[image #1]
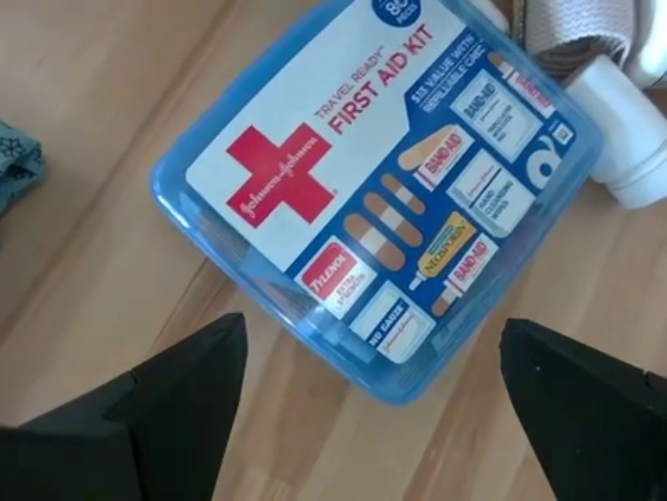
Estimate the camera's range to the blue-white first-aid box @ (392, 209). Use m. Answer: 0.183
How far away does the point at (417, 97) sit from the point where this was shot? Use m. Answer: 0.196
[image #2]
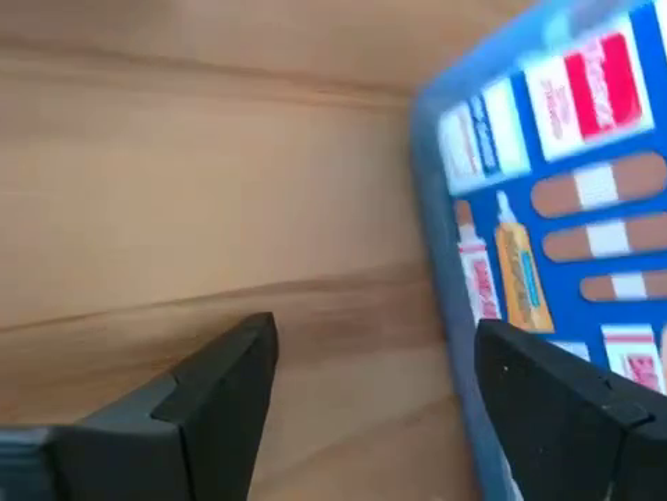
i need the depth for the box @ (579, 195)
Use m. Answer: 0.099
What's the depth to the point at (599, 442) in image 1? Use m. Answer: 0.072
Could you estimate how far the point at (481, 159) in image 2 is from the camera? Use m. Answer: 0.118
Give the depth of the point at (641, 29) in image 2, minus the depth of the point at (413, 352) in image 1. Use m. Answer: -0.095
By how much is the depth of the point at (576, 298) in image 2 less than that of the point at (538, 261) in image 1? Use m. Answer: 0.144
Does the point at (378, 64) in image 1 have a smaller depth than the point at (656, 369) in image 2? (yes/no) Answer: no
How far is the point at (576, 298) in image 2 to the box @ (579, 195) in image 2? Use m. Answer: 0.024
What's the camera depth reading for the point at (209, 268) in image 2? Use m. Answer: 0.108
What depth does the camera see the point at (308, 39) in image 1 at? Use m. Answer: 0.197
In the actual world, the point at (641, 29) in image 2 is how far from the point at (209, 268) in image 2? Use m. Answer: 0.100
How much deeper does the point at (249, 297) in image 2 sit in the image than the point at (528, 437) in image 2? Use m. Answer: 0.033
